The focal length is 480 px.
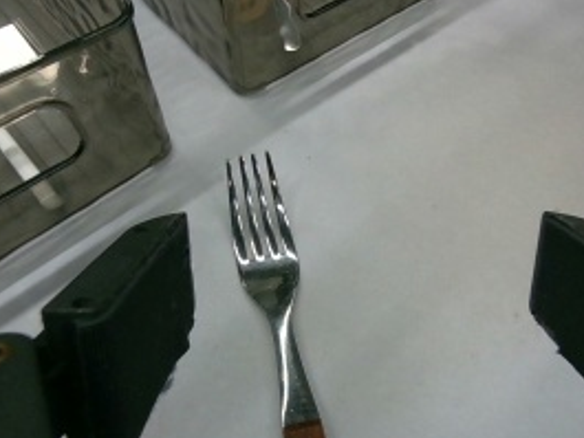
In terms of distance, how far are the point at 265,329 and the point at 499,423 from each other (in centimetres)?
9.1

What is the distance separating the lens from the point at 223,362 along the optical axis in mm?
178

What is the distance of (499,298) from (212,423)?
0.12 meters

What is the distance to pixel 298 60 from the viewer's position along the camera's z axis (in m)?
0.24

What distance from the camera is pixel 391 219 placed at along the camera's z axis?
0.677 ft

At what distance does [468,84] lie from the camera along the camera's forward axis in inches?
9.66

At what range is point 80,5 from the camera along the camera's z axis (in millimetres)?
203

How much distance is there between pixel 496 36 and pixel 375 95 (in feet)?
0.29

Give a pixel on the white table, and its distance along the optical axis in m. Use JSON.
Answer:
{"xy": [545, 97], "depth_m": 0.241}

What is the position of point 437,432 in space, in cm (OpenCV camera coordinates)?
(5.1, 7.5, 16.5)

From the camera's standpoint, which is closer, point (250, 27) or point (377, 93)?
point (250, 27)

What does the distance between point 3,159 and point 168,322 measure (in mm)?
173

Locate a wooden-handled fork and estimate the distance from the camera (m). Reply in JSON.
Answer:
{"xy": [272, 282], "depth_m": 0.189}

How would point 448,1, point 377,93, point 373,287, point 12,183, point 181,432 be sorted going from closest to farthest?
point 181,432 → point 373,287 → point 12,183 → point 377,93 → point 448,1

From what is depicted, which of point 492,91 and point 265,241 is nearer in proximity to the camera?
point 265,241

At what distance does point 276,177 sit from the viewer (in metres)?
0.22

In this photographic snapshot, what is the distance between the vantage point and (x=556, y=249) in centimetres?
8.8

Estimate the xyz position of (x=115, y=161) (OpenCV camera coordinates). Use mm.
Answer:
(-71, -24, 200)

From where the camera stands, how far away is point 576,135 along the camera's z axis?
0.23 meters
